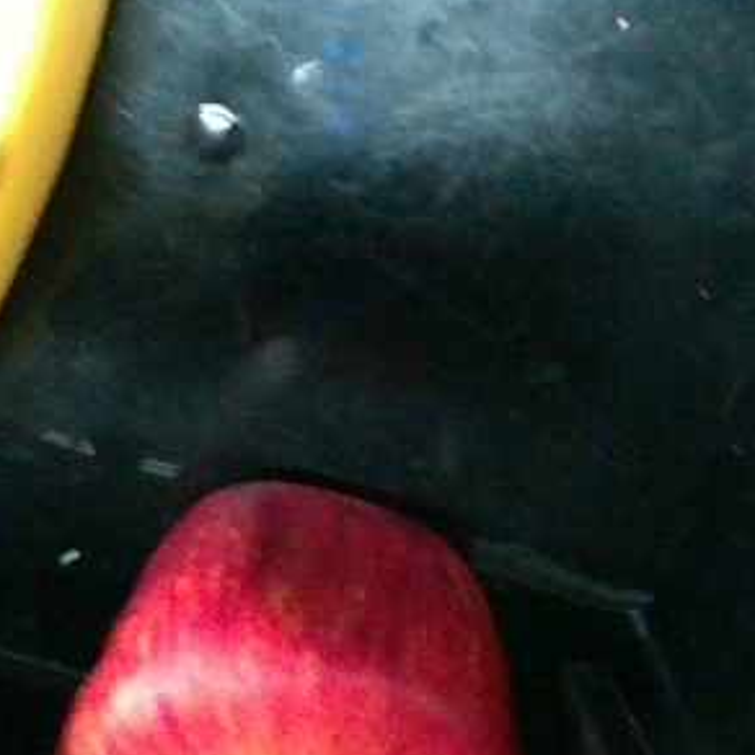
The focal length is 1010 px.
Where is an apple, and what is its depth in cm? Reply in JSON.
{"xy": [285, 740], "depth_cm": 12.3}
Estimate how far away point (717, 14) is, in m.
0.16
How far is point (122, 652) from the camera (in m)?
0.13
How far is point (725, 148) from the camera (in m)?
0.16
